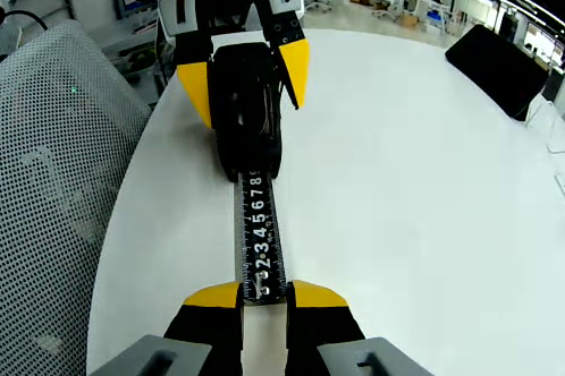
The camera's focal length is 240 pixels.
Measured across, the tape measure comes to 2.4 cm.
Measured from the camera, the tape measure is 13.9 cm away.
